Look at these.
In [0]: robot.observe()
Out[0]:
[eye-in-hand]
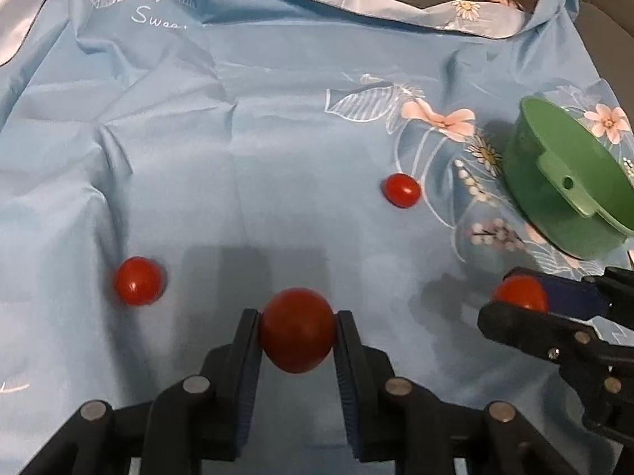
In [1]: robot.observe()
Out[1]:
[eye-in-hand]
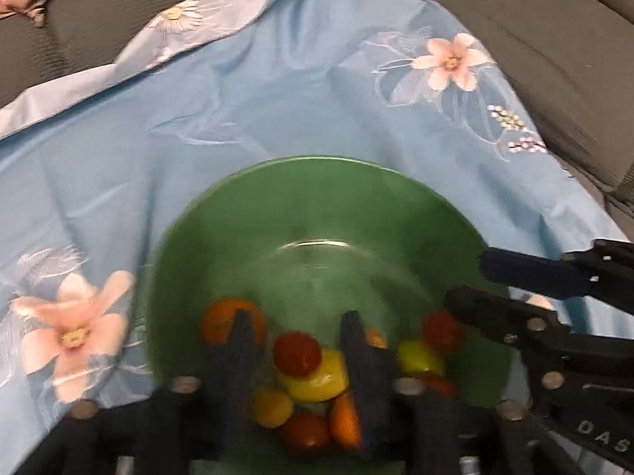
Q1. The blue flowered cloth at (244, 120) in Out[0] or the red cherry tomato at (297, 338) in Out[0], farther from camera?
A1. The blue flowered cloth, it's more distant.

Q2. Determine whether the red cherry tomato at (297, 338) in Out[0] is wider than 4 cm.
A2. Nope.

